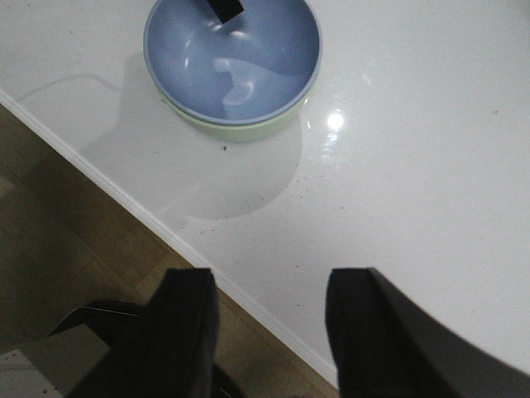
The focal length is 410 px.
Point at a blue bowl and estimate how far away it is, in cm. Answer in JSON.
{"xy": [238, 72], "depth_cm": 37.7}
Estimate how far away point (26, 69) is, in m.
0.398
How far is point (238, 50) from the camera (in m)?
0.373
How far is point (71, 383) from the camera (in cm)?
66.6
